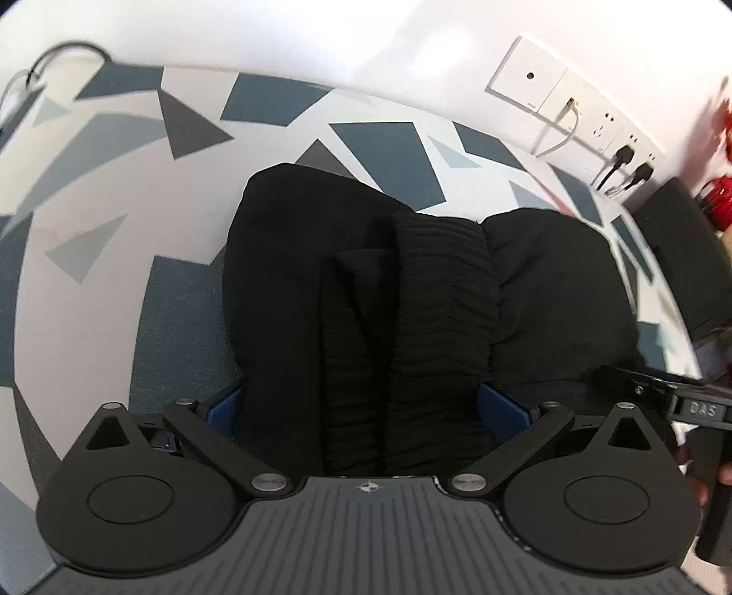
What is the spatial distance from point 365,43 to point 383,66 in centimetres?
3.8

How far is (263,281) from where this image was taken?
15.2cm

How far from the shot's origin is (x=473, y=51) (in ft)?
1.041

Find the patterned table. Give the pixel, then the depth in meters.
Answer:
(92,284), 0.146 meters

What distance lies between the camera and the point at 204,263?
18.0cm

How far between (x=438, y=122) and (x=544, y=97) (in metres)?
0.171

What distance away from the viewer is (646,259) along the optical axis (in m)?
0.472

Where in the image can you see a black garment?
(320, 256)

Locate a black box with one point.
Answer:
(681, 247)

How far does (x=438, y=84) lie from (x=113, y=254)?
1.295 ft

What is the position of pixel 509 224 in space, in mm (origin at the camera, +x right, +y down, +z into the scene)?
(93, -50, 208)

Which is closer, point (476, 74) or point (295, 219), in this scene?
point (295, 219)

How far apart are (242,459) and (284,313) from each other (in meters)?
0.085

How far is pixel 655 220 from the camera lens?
0.498m

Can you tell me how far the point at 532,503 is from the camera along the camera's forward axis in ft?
0.165

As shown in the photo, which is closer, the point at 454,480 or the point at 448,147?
the point at 454,480

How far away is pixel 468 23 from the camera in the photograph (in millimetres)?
283

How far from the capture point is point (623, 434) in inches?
2.88

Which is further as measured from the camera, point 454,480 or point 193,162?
point 193,162

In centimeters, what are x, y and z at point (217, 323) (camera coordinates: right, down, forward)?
(-8.0, 1.2, 16.5)
